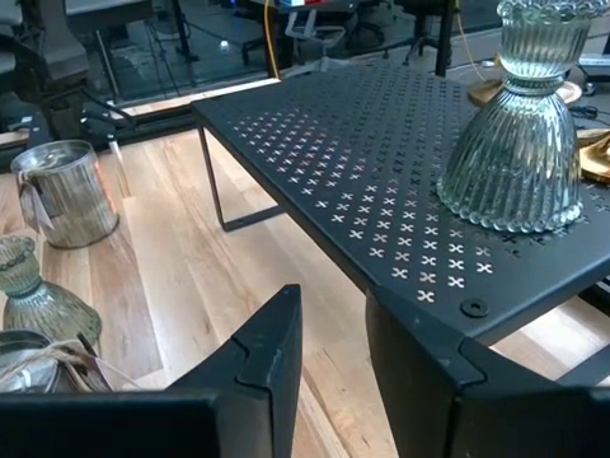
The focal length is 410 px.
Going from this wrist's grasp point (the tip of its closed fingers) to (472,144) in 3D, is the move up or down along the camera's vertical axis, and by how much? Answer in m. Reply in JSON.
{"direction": "up", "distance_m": 0.059}

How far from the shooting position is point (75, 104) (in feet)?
1.93

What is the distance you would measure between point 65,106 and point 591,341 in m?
0.67

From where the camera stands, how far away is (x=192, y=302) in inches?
14.19

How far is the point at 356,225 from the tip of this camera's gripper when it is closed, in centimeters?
9.8

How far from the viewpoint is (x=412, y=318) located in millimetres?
82

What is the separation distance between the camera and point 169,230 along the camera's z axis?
451mm

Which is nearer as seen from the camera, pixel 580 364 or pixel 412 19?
pixel 580 364

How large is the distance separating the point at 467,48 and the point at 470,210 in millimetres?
4088

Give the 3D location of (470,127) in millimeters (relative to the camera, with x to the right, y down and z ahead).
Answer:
(81, -49, 201)

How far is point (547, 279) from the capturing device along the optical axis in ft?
0.54

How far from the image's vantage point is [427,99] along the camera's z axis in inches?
13.39

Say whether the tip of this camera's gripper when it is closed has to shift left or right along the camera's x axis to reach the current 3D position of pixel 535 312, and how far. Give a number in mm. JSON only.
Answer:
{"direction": "right", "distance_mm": 79}

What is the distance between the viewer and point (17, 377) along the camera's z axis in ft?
0.64

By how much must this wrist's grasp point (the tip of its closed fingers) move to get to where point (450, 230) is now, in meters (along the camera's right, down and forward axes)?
(0.059, -0.018, 0.085)

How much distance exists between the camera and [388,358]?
0.09 metres

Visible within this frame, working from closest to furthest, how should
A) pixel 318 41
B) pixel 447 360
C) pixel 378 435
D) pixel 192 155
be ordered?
pixel 447 360
pixel 378 435
pixel 192 155
pixel 318 41

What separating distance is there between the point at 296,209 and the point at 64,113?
1.698 feet

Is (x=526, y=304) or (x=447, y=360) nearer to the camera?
(x=447, y=360)

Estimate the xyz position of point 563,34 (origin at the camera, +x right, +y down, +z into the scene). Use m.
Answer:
(0.100, -0.075, 0.158)

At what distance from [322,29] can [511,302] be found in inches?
147.63

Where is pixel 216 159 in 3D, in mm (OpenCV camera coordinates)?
(-126, -99, 587)

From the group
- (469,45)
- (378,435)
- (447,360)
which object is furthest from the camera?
(469,45)

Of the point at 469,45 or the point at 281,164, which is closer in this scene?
the point at 281,164

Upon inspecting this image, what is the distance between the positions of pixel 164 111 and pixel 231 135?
1.580 feet

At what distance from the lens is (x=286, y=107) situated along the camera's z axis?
347 mm

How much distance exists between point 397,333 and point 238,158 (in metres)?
0.23
